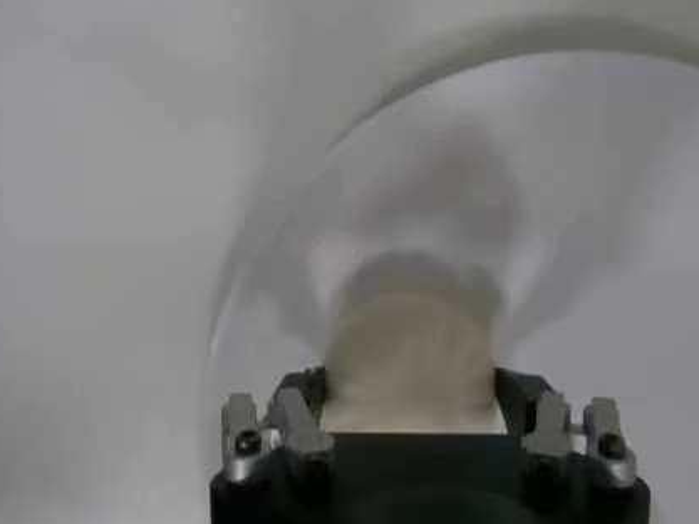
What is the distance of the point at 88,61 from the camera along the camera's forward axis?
249 millimetres

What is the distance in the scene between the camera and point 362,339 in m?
0.231

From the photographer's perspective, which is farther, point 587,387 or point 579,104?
point 587,387

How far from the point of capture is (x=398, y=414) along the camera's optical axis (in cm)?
22.1

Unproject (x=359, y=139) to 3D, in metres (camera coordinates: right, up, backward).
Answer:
(0.004, 0.048, -0.216)

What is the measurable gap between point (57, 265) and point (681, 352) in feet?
0.922

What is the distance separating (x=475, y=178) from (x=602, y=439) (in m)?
0.116

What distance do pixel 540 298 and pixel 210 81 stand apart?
6.84 inches

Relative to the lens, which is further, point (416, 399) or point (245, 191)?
point (245, 191)

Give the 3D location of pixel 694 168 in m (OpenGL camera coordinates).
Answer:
(0.145, 0.039, -0.223)

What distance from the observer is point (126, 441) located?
0.844ft

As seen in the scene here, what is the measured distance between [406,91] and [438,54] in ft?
0.070

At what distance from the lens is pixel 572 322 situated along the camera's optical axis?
0.789ft

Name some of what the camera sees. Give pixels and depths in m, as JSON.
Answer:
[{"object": "bun", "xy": [409, 352], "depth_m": 0.228}]

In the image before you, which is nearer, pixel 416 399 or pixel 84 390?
pixel 416 399

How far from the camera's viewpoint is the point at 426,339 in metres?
0.229

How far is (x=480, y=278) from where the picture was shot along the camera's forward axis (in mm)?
239

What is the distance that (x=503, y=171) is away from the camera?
0.747ft
